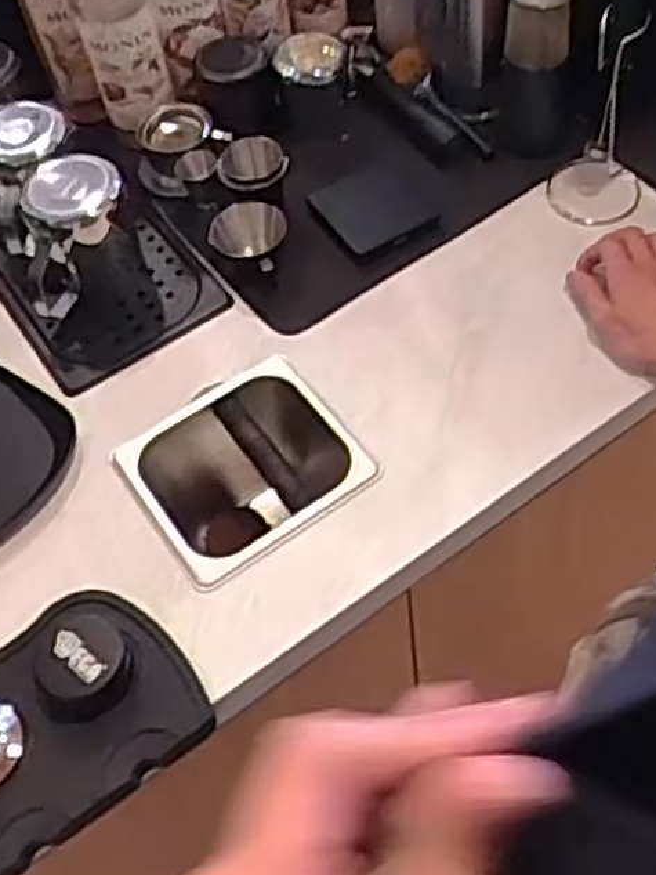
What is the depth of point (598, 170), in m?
0.852
